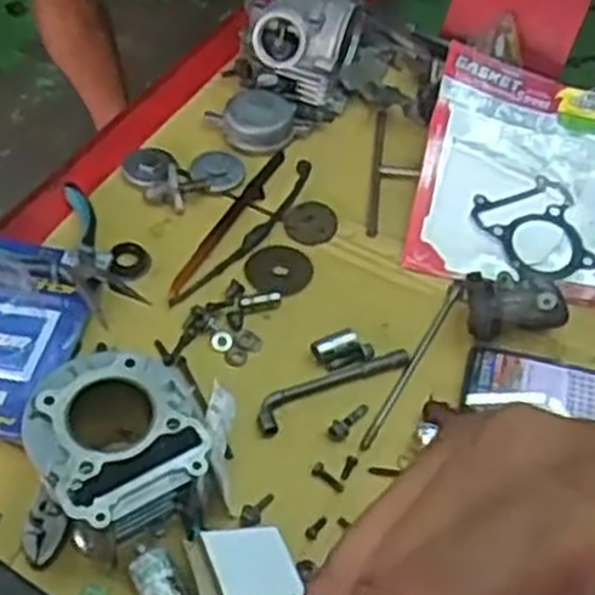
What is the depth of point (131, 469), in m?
0.672
